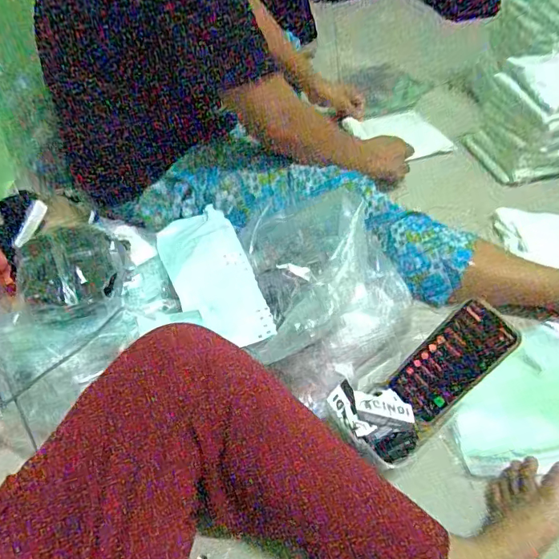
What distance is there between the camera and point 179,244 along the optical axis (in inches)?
24.21

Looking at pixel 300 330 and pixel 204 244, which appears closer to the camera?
pixel 300 330

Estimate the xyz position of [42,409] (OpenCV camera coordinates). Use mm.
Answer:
(-262, 144, 482)

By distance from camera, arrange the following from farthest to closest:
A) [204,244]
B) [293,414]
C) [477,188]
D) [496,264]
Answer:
[477,188] > [496,264] > [204,244] > [293,414]

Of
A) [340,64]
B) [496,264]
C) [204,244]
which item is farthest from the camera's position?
[340,64]

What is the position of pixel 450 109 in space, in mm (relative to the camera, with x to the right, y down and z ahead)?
(391, -384, 1130)

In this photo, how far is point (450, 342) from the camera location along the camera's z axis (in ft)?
1.83

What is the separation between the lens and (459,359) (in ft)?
1.81

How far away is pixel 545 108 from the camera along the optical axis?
0.83 meters

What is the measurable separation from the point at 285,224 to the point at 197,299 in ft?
0.58

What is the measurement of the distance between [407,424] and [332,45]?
119.1cm

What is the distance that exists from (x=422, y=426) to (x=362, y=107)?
736mm

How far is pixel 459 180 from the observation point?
0.93 m

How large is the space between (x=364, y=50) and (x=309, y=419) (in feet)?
4.12

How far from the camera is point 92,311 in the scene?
50.5 centimetres

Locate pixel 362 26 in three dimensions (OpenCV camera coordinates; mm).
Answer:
(236, -716, 1425)

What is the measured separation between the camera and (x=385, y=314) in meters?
0.62

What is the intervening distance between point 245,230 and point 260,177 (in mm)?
95

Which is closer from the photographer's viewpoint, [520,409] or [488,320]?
[488,320]

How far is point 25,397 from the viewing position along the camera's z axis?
473mm

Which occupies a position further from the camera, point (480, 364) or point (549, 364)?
point (549, 364)

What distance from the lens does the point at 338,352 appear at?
58.9 centimetres

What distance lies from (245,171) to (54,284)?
33.6 cm
